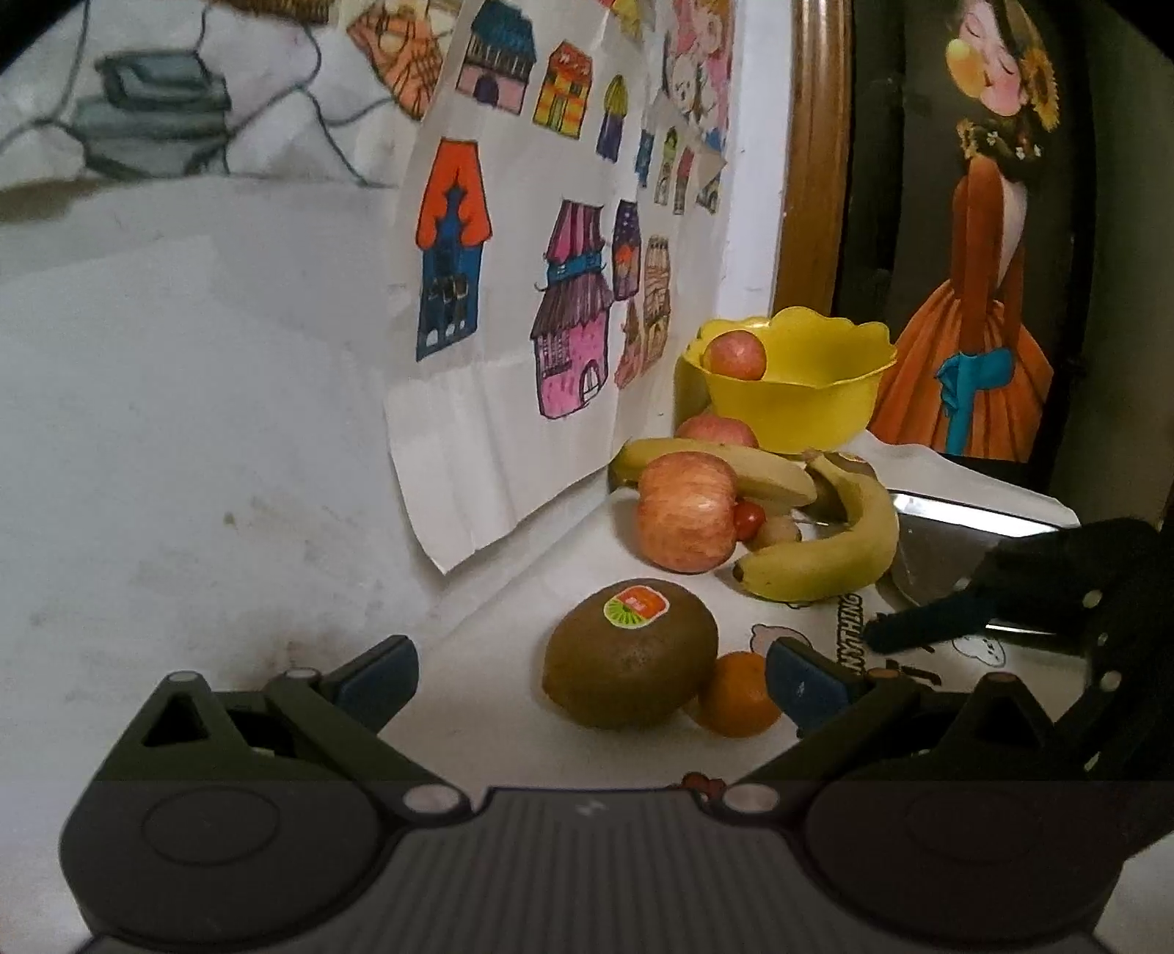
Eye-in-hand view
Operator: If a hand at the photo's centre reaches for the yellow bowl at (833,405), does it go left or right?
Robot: right
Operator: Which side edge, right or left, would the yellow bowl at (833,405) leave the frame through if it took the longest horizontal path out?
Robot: left
